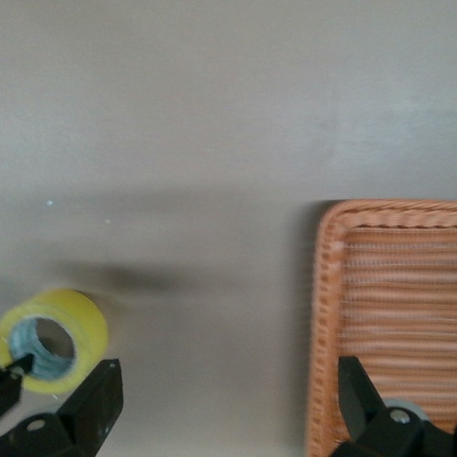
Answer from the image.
Along the gripper's forward direction, how far do the fingertips have left to the tape in metres? Reply in plain English.
The tape is 0.228 meters ahead.
Quick one: is the basket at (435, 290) leftward of the tool tip?
No.
Is it a move to the right to line the TCP up with the tape?
No.
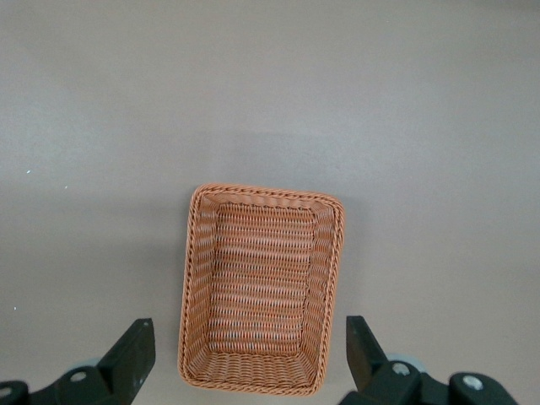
Along the gripper's forward direction, how far do the fingertips have left to the basket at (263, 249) in metres? Reply in plain English.
The basket is 0.401 meters ahead.
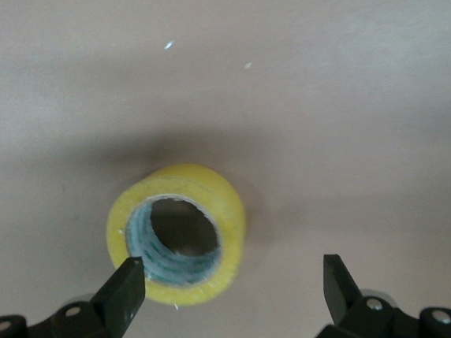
Along the gripper's forward direction, how far do the fingertips have left to the tape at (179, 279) in metres? Reply in plain English.
The tape is 0.079 meters ahead.
